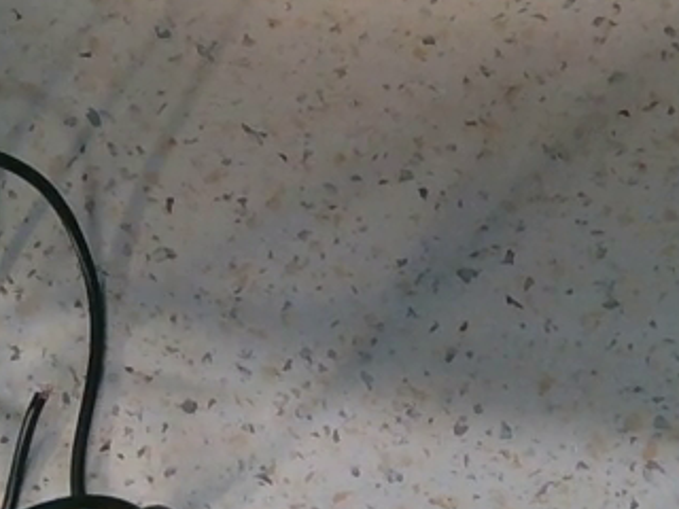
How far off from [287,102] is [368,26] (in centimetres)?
2.5

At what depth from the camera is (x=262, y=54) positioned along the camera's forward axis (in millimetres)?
202

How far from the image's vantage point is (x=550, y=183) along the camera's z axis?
19.1 centimetres

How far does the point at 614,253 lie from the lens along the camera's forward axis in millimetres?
187

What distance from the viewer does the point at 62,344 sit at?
0.644 ft

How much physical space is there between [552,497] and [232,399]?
7.5cm

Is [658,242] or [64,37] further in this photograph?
[64,37]

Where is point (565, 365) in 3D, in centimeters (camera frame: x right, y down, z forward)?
(5.0, 2.5, 18.4)

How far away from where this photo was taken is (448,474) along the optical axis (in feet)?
0.601

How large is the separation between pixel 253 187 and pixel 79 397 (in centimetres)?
6.5

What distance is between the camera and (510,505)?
0.594ft

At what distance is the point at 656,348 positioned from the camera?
183 mm

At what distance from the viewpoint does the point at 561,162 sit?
19.1 cm

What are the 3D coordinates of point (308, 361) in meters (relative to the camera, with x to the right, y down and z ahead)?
(-0.007, 0.025, 0.190)

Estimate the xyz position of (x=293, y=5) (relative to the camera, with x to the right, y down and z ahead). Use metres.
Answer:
(-0.011, -0.058, 0.203)

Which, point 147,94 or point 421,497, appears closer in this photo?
point 421,497

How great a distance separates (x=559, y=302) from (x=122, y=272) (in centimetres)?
10.1

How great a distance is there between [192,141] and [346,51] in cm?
4.2

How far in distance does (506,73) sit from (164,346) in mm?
100

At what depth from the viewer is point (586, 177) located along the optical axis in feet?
0.624
